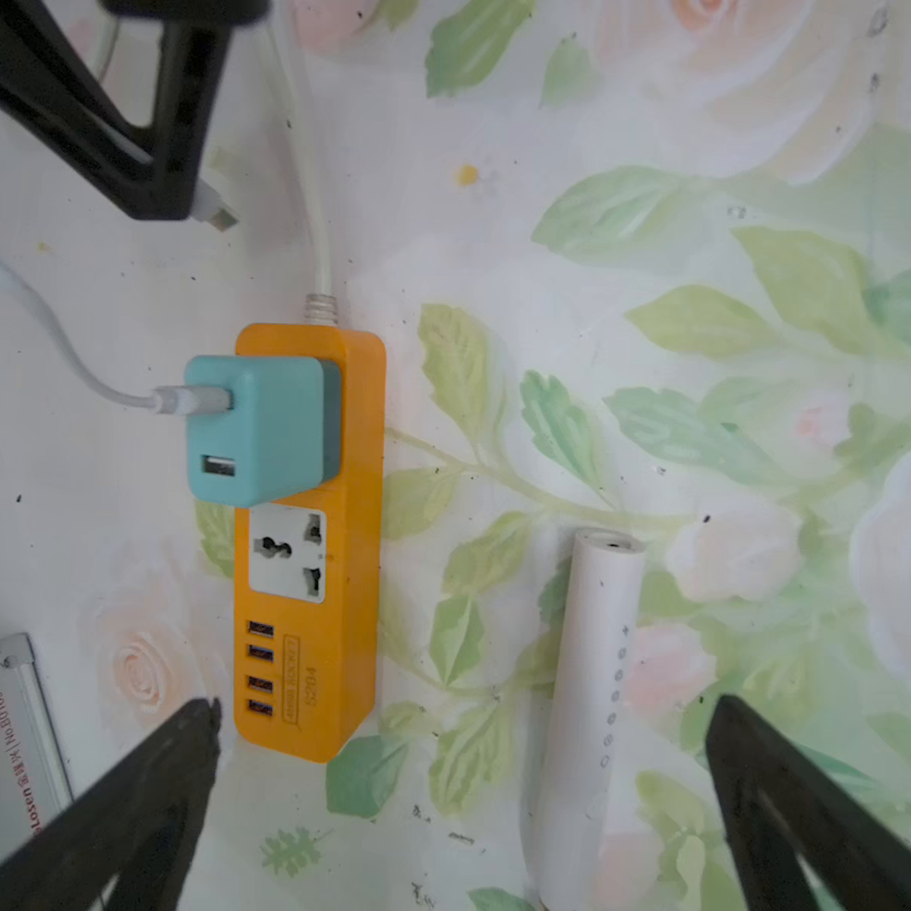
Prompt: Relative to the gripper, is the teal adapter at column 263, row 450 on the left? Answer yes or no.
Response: yes

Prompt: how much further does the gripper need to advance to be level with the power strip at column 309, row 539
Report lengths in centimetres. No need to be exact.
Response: 10 centimetres

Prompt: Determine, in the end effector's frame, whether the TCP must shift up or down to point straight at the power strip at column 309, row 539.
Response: down

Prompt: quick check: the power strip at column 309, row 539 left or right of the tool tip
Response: left

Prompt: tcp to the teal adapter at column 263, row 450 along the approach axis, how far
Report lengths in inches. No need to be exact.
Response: 3 inches

